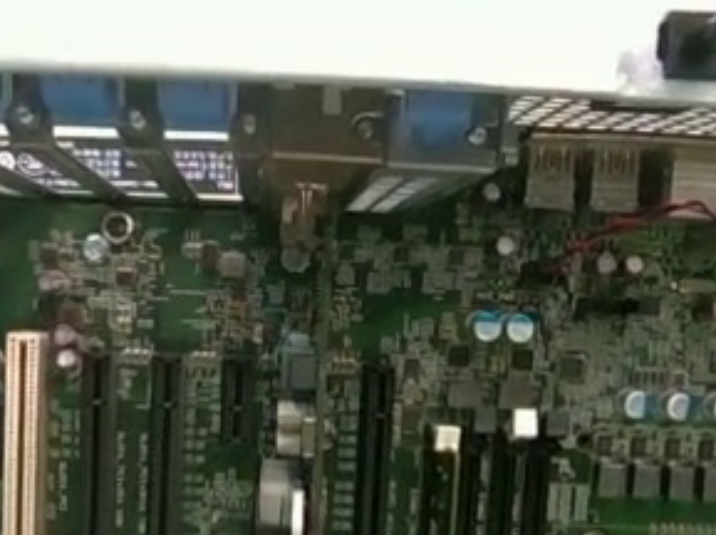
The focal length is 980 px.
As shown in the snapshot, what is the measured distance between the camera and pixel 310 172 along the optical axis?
0.189m

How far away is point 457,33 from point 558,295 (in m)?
0.164

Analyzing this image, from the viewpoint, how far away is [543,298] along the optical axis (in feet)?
0.962

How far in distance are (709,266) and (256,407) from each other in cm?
13.9

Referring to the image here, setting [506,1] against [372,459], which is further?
[372,459]

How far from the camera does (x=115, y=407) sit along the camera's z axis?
10.98 inches

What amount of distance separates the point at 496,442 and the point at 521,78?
0.545ft

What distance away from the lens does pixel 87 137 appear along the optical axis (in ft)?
0.585

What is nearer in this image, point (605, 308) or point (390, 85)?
point (390, 85)

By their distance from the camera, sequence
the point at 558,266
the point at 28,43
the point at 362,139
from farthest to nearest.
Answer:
1. the point at 558,266
2. the point at 362,139
3. the point at 28,43

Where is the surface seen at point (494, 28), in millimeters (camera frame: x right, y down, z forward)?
(18, -32, 141)

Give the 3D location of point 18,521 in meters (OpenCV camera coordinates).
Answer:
(-0.097, 0.072, 0.264)

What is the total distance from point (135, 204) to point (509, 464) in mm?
133

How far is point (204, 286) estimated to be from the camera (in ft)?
0.933

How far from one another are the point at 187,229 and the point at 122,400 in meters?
0.053

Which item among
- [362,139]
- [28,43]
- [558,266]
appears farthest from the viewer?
[558,266]

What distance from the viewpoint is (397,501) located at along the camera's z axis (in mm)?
287

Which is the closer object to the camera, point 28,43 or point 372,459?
point 28,43

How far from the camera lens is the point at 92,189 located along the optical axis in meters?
0.255

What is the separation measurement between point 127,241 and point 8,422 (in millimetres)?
62

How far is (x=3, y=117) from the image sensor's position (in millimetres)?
175

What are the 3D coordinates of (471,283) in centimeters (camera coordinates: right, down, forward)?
(3.3, 0.5, 29.2)

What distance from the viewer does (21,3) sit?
13.4cm
